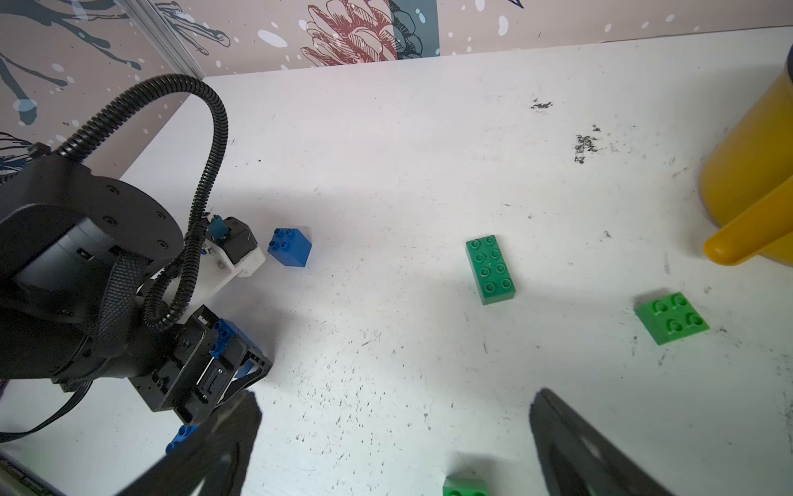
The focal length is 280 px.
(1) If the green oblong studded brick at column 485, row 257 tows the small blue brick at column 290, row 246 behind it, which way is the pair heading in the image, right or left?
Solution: right
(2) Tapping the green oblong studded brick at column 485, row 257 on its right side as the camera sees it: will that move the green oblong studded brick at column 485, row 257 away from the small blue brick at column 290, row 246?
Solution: no
